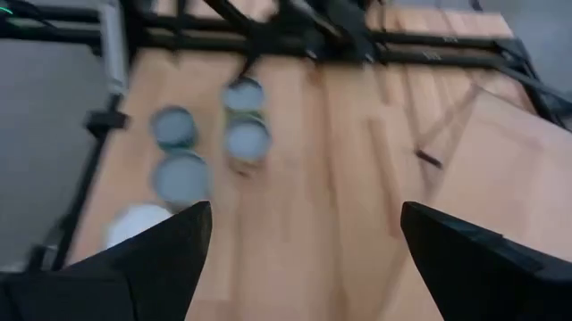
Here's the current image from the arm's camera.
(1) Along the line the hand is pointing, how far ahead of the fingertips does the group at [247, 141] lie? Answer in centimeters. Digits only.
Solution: 27.3
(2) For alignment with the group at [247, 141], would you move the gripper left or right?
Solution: left
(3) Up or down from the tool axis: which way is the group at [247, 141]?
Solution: down
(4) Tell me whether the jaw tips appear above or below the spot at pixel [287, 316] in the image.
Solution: above
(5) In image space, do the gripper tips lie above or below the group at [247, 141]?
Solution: below
